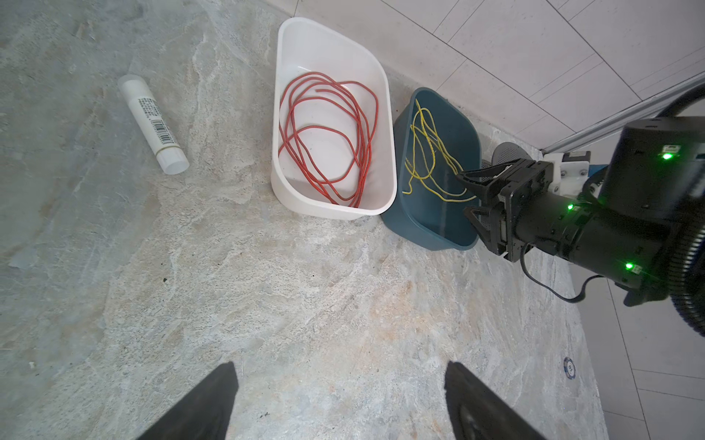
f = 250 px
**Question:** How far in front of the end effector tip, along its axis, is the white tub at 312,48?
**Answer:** 363 mm

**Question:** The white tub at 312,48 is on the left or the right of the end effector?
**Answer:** left

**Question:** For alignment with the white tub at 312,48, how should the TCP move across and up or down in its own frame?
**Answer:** left by 35 mm, up by 153 mm

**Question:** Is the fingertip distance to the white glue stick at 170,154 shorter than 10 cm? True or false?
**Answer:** false

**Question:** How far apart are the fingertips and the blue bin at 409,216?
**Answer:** 257 mm

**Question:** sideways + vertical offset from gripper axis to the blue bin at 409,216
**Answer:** right by 95 mm, down by 37 mm

